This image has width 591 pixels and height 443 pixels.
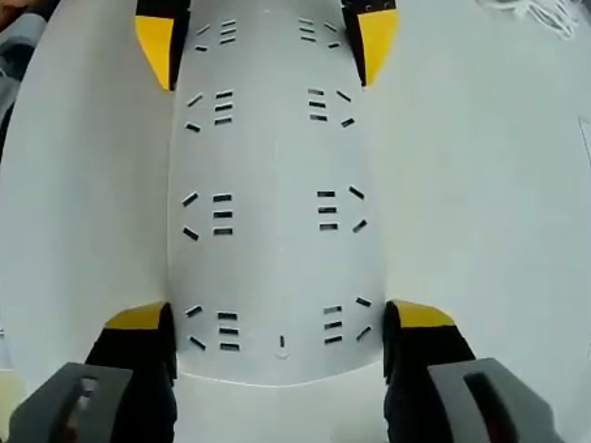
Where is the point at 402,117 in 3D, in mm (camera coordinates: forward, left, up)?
(143, -62, 58)

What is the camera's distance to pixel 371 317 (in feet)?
0.365

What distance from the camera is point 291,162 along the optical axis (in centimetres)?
10.9

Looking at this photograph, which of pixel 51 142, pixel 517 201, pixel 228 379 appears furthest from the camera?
pixel 517 201

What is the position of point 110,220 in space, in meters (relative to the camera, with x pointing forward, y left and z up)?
(0.123, 0.097, -0.002)

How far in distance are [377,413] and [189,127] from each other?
182 mm

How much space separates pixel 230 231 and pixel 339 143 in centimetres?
6.0

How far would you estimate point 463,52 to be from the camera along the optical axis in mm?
155

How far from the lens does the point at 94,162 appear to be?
0.408 ft

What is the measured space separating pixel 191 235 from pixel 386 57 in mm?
153

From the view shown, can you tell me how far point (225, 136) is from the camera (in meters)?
0.109

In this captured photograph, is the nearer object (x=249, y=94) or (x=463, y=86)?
(x=249, y=94)

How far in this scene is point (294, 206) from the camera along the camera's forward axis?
0.107 metres

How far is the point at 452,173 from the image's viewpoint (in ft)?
0.468

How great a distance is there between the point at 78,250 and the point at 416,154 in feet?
0.647

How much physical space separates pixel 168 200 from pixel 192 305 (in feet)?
0.152

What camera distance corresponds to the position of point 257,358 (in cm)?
9.9

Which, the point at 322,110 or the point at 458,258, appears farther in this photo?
the point at 458,258

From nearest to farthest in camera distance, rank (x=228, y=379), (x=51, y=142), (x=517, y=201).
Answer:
(x=228, y=379), (x=51, y=142), (x=517, y=201)

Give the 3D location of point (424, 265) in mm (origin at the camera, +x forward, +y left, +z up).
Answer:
(136, -69, -24)

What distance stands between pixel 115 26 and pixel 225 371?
0.230m

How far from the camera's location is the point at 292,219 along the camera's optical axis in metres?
0.106
